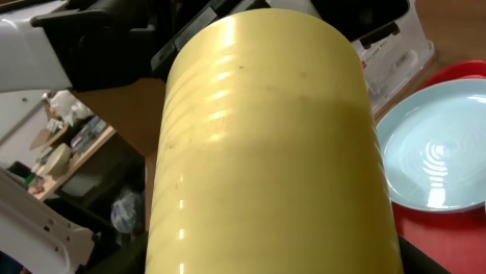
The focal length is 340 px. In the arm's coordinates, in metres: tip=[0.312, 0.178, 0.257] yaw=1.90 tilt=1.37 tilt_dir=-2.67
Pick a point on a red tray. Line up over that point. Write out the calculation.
Red tray: at (454, 237)
Spot straight below the gripper: (268, 248)
Error right in the image ≈ 0.033 m
Error up in the image ≈ 0.134 m
Image right, in the arm's axes = (cos(yaw), sin(yaw)) = (cos(1.90), sin(1.90)) = (-0.323, 0.946)
Image up, in the arm's axes = (-sin(yaw), cos(yaw)) = (-0.946, -0.323)
Move = error right · image right + error up · image up = 0.033 · (-0.323, 0.946) + 0.134 · (-0.946, -0.323) = (-0.137, -0.012) m
Target = tip + move = (0.312, 0.178) + (-0.137, -0.012) = (0.175, 0.166) m
Length of the move = √((-0.137)² + (-0.012)²) = 0.138 m
Lined up already (within 0.02 m)? 0.138 ≥ 0.02, so no
